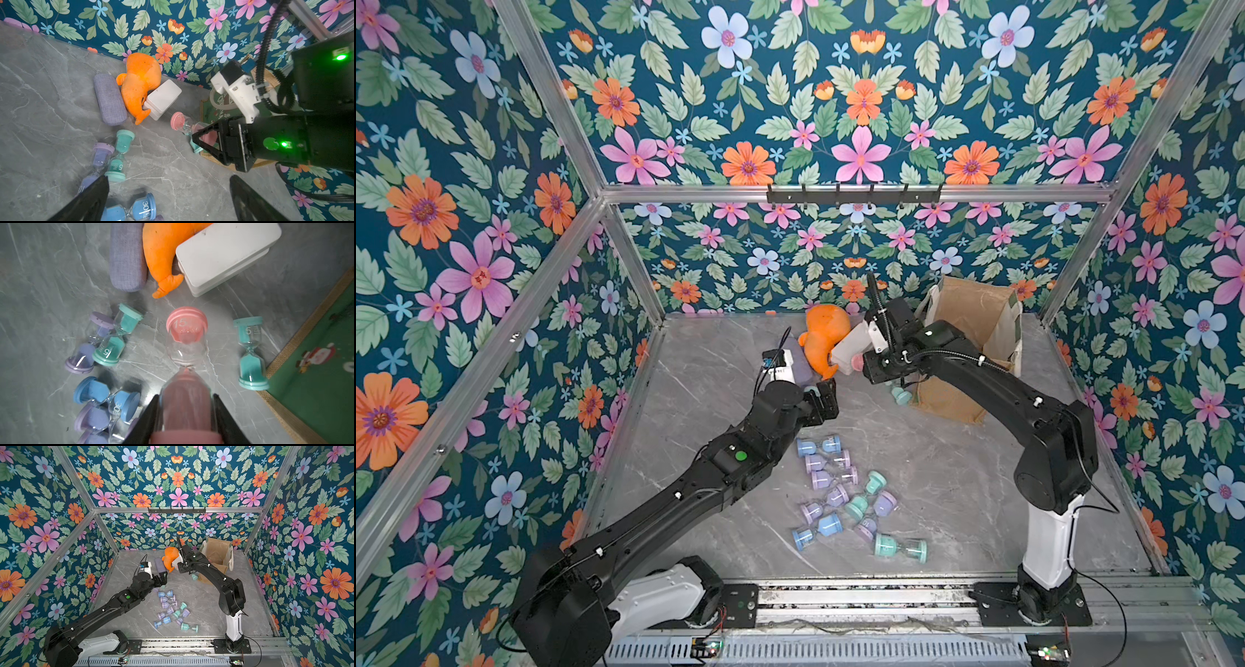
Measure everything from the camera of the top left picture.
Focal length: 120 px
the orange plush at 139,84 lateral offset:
left by 9 cm
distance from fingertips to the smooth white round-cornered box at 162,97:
31 cm
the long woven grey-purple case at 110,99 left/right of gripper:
left
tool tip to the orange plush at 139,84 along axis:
29 cm
